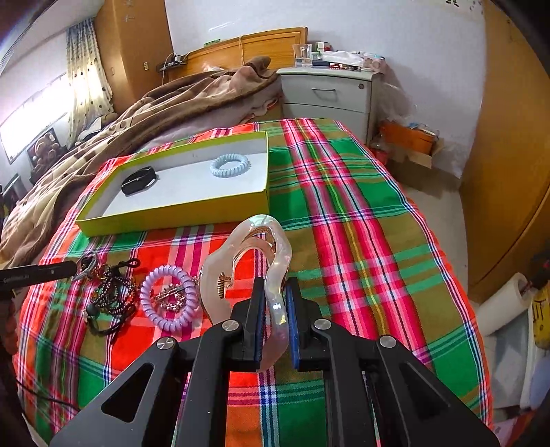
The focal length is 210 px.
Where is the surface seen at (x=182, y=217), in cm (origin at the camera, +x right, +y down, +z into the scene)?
(-9.3, -1.3, 20.3)

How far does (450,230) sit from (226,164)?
3.447ft

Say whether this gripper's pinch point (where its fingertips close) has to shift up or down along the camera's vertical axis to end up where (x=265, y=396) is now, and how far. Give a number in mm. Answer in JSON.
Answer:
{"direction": "down", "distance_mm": 66}

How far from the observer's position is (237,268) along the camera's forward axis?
17.2 centimetres

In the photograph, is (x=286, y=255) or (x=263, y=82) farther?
(x=263, y=82)

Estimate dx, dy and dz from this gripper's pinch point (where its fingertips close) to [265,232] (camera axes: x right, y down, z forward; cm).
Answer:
(-0.6, -3.5, 0.1)

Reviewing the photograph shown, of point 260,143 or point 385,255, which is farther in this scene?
point 260,143

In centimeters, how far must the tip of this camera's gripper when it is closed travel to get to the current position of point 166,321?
8.9

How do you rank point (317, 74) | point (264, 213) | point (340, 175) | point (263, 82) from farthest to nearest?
point (263, 82), point (317, 74), point (340, 175), point (264, 213)

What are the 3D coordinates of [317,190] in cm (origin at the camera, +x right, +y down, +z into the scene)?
(4.8, -4.4, 22.5)

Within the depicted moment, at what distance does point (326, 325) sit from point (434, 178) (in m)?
1.42

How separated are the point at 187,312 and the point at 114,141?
65.4cm

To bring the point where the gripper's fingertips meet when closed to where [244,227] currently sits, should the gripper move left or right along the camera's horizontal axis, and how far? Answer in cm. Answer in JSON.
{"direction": "left", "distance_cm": 1.9}

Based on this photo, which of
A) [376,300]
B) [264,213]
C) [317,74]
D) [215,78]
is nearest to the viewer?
[376,300]

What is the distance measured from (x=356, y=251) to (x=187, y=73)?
207.3cm

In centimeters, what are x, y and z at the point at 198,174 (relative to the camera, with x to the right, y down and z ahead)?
(-10.7, -8.0, 28.1)

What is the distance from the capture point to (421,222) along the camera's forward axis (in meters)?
0.18

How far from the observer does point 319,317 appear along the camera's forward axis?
0.280 feet

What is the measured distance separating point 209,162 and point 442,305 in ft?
1.10

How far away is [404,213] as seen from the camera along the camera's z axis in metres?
0.19

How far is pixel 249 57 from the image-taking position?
1.06 m

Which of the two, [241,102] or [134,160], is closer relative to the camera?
[134,160]

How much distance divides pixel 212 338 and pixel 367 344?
0.194 feet

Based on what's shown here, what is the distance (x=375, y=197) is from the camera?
212mm

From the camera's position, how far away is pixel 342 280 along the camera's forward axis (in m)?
0.15

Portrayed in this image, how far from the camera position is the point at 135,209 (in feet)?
0.81

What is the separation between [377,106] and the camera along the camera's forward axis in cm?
78.1
